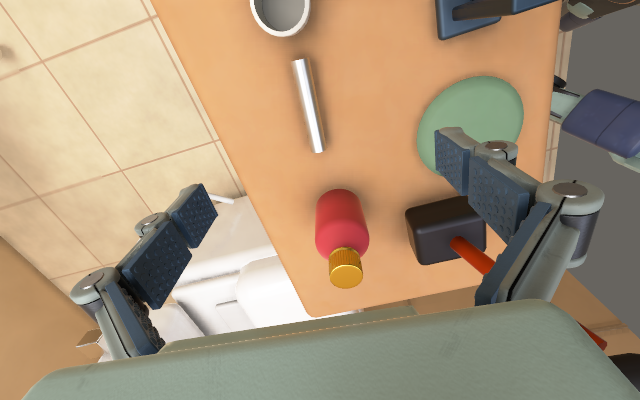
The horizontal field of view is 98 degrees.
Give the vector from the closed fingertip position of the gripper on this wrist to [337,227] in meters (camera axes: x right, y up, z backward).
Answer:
(0.021, -0.045, -0.137)

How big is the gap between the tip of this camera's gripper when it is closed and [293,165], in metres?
0.196

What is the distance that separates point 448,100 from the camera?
1.017 ft

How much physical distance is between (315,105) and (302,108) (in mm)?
15

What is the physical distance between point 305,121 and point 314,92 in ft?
0.106

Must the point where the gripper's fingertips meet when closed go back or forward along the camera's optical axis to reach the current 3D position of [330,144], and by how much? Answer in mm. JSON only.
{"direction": "forward", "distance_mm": 177}

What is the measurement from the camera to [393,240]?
16.65 inches

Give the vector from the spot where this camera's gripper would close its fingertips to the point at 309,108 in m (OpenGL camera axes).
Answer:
(-0.010, 0.085, -0.136)

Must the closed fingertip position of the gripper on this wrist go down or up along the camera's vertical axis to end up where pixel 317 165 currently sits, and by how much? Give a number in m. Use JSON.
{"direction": "up", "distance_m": 0.030}

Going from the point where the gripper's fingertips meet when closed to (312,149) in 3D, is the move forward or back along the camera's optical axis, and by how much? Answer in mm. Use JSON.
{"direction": "forward", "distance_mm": 162}

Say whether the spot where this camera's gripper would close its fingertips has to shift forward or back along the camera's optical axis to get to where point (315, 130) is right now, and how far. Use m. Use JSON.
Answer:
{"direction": "forward", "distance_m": 0.148}

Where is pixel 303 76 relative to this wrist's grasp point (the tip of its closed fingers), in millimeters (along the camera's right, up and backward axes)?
(-15, 113, -120)

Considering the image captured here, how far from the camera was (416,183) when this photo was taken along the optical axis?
374 millimetres

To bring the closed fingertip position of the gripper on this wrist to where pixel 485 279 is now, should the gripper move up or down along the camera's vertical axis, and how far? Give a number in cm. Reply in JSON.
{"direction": "down", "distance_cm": 3.4}

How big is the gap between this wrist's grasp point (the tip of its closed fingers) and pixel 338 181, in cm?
20.5

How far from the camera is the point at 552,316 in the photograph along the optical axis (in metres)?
0.040

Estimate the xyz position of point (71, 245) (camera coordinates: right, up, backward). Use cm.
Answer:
(-127.8, -23.4, -144.5)

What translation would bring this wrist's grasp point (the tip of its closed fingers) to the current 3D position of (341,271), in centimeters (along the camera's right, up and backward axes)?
(2.3, -8.5, -10.6)

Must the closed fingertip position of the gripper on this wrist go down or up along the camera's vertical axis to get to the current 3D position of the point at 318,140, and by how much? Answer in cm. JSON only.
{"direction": "up", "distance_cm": 5.4}

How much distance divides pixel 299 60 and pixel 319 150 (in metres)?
0.097
